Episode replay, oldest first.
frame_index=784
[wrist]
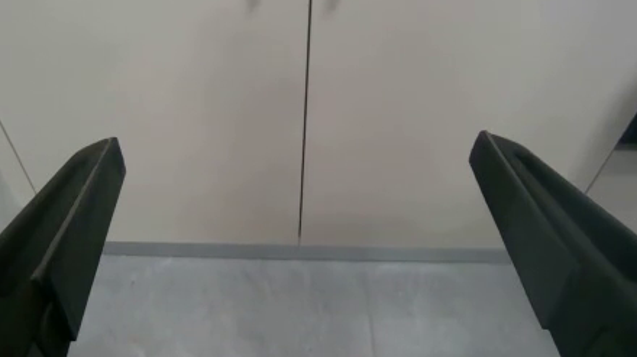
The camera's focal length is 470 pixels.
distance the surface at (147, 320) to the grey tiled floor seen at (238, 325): 14.9 cm
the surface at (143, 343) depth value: 72.7 cm
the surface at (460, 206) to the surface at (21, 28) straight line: 60.5 cm
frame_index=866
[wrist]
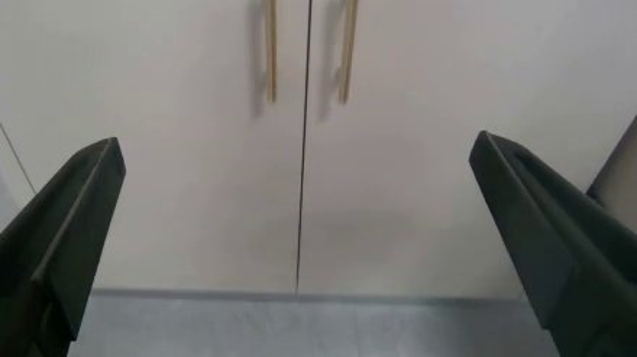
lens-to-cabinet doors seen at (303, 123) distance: 58.5 cm
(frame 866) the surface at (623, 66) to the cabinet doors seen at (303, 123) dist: 35.2 cm
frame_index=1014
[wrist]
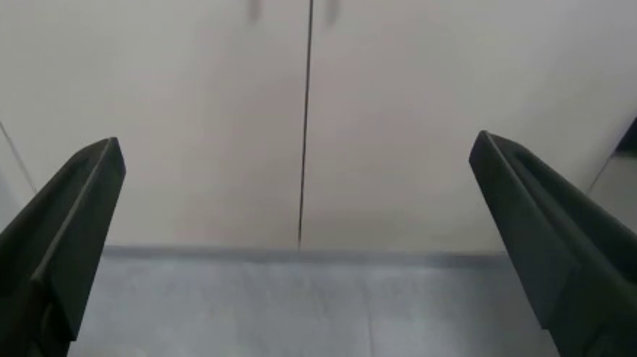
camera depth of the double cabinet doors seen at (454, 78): 55.2 cm
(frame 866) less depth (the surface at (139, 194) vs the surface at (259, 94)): the surface at (259, 94)
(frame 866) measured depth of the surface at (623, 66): 55.0 cm
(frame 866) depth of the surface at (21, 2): 45.2 cm
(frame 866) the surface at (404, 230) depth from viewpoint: 74.4 cm
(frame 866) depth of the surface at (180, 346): 86.9 cm
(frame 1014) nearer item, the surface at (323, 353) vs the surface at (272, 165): the surface at (272, 165)
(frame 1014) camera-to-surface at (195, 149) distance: 60.9 cm
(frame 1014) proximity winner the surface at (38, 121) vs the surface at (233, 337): the surface at (38, 121)
